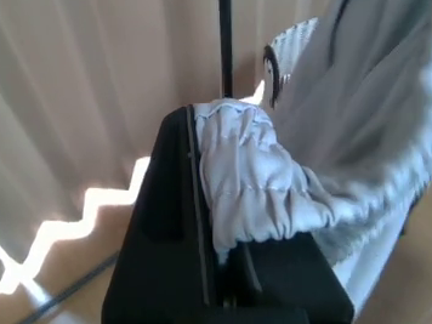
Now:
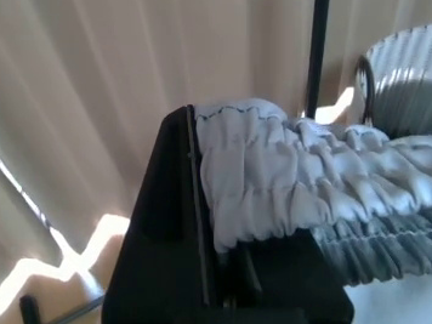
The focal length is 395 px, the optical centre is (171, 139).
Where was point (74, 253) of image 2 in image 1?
[16, 263]
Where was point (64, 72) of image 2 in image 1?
out of view
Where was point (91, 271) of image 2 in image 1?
[36, 280]
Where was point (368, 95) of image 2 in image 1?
[274, 81]
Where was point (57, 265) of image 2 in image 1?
out of view
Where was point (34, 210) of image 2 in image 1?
out of view
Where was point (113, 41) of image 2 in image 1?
[37, 47]
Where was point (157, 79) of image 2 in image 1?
[83, 81]
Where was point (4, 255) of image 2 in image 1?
out of view
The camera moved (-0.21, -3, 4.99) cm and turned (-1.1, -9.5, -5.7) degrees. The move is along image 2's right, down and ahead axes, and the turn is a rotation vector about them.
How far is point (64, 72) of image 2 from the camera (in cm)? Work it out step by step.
Same point in image 1: out of view, so can't triangulate
Estimated depth ~ 77.3 cm
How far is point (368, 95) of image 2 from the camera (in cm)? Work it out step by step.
Same point in image 1: (274, 81)
Lens distortion: small
Without the rotation = (274, 81) rotated by (1.1, 9.5, 5.7) degrees = (354, 84)
Parallax in x = 354 - 368 = -14 px
Pixels from centre = 354 - 171 = 183 px
Depth = (focal length * move right - pixels from centre * move ahead) / parallax = (395 * (-0.21) - 183 * 4.99) / (-14) = (-82.95 - 913.17) / (-14) = -996.12 / (-14) = 71.2 cm
